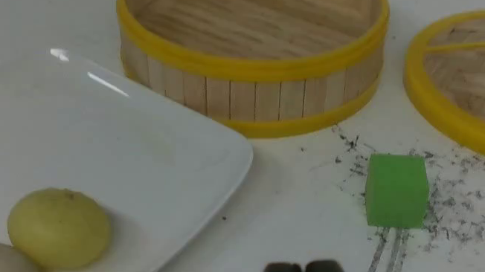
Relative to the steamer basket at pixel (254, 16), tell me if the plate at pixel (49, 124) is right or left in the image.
left
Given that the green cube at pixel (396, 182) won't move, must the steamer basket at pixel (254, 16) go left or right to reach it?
right
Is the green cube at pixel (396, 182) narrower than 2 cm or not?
No.
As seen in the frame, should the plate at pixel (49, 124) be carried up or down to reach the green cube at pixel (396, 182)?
down
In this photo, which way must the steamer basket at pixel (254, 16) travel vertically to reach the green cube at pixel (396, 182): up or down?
down
